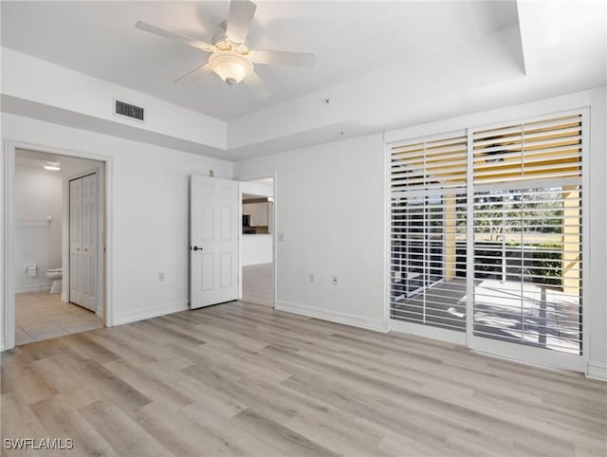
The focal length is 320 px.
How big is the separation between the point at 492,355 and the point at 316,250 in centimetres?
242

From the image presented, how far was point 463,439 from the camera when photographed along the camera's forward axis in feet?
6.32

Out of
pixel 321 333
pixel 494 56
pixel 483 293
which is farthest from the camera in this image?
pixel 321 333

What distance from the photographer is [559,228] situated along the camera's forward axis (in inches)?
115

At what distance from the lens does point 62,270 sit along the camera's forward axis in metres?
5.98

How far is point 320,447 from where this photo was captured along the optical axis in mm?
1865

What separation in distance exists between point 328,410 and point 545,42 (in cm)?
294

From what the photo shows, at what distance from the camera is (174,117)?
14.0 feet

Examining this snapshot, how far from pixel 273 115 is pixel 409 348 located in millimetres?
3319

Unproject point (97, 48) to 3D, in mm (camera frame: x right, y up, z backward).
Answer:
(-1902, 1657, -2932)

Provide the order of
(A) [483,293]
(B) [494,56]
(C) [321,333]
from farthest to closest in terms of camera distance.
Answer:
(C) [321,333] → (A) [483,293] → (B) [494,56]

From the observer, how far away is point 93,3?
2.34 metres

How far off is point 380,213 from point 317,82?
5.67 feet

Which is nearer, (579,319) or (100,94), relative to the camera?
(579,319)

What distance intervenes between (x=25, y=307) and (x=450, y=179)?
6.57m

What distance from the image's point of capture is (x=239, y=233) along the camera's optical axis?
579 cm

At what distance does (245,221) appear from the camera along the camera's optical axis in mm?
12383

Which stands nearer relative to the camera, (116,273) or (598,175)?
(598,175)

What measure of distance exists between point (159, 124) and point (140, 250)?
177 cm

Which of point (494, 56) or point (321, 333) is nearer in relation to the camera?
point (494, 56)

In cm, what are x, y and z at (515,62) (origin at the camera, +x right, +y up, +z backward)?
(173, 136, -259)

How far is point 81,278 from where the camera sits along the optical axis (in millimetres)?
5195

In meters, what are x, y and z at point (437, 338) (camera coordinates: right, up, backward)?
(1.52, -1.24, -3.61)
